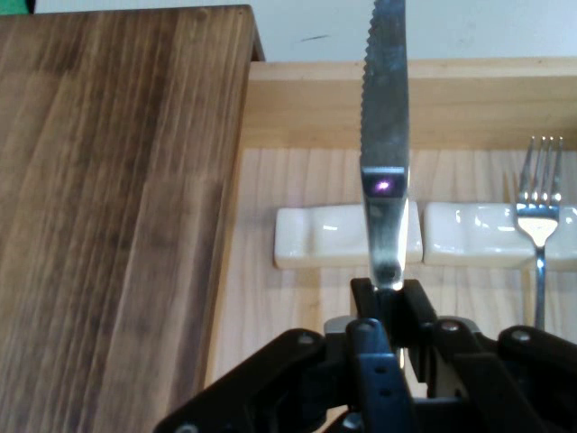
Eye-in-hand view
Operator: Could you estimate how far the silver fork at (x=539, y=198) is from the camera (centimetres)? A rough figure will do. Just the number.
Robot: 37
